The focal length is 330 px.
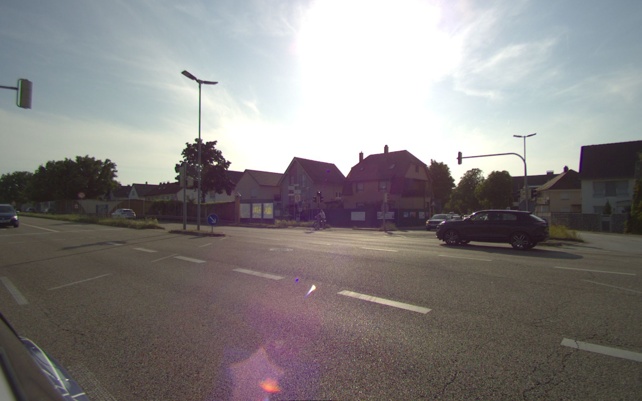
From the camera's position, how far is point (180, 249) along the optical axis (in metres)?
11.1

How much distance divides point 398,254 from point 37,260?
10279mm

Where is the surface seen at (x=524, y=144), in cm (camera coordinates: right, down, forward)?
(1840, -475, 2950)

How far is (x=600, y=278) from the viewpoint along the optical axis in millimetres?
6776

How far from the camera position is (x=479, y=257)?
9.91 metres

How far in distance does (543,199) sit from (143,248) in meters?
73.1

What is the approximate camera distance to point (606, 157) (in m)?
39.3

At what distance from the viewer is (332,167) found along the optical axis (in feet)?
216

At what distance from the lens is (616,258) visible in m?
10.3

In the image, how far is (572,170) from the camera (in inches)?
2477

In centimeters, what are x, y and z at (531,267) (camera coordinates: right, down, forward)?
(516, 159, 798)

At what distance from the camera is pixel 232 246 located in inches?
483

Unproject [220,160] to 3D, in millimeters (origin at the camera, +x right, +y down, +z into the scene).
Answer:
(-14460, -5669, 50526)

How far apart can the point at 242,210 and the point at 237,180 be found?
120ft

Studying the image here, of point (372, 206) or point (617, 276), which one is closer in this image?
point (617, 276)

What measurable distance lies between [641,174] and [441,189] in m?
30.2

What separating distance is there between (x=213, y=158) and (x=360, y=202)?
2250cm

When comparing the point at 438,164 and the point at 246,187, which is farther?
the point at 246,187

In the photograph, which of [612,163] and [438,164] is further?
[438,164]

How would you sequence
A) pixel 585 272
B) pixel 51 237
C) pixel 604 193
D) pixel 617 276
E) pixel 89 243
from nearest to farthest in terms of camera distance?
1. pixel 617 276
2. pixel 585 272
3. pixel 89 243
4. pixel 51 237
5. pixel 604 193

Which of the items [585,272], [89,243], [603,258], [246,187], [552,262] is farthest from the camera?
[246,187]

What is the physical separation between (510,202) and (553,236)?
212 feet

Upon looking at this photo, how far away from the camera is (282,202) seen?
201 ft
